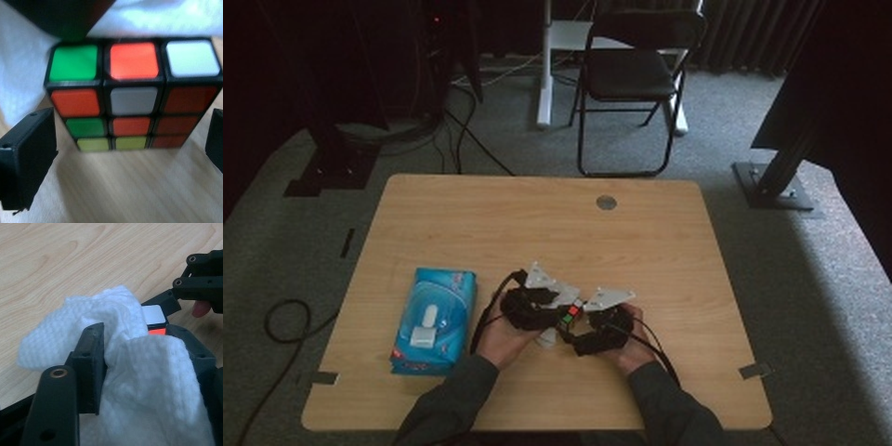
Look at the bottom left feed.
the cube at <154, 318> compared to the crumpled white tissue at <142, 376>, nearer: crumpled white tissue
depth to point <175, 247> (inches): 10.1
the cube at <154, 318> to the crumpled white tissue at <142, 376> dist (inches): 2.0
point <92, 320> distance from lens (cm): 11.1
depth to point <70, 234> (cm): 24.7
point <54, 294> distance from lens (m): 0.200
